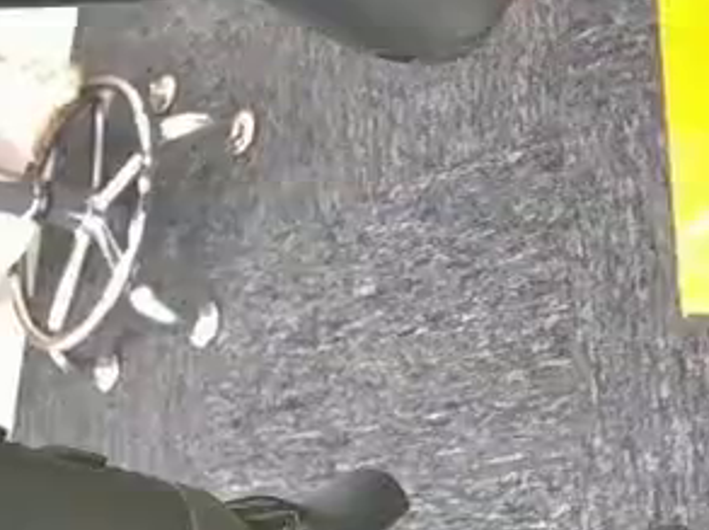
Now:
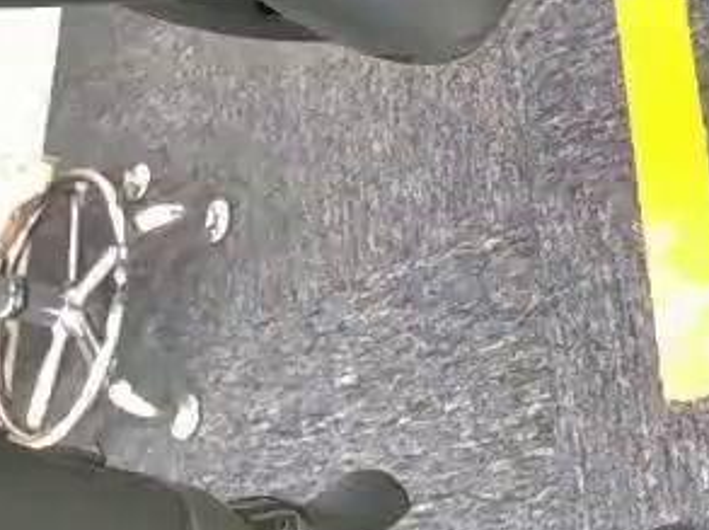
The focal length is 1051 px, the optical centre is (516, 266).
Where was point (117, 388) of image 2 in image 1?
[138, 294]
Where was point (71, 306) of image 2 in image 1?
[94, 211]
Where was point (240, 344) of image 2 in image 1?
[261, 255]
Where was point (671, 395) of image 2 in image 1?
[689, 308]
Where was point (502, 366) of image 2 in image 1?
[521, 278]
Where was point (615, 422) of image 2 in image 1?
[632, 334]
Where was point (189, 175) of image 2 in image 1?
[216, 87]
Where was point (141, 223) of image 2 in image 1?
[166, 132]
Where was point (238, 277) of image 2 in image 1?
[261, 188]
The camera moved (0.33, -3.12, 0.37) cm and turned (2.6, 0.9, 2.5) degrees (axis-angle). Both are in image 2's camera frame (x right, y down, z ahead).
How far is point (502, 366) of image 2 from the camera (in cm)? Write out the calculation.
Match in image 1: (521, 278)
Lens distortion: small
With the camera's turn undone = (521, 278) rotated by (-2.6, -0.9, -2.5) degrees = (506, 326)
Disparity in y = 326 - 366 = -40 px
Pixels from centre = 326 - 266 = 60 px
Depth = (focal length * move down - pixels from centre * move ahead) / disparity = (1051 * (-3.12) - 60 * 0.37) / (-40) = (-3279.12 - 22.2) / (-40) = -3301.32 / (-40) = 82.5 cm
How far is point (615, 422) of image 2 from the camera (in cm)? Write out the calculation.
Match in image 1: (632, 334)
Lens distortion: small
With the camera's turn undone = (632, 334) rotated by (-2.6, -0.9, -2.5) degrees = (620, 377)
Disparity in y = 377 - 422 = -45 px
Pixels from centre = 377 - 266 = 111 px
Depth = (focal length * move down - pixels from centre * move ahead) / disparity = (1051 * (-3.12) - 111 * 0.37) / (-45) = (-3279.12 - 41.07) / (-45) = -3320.19 / (-45) = 73.8 cm
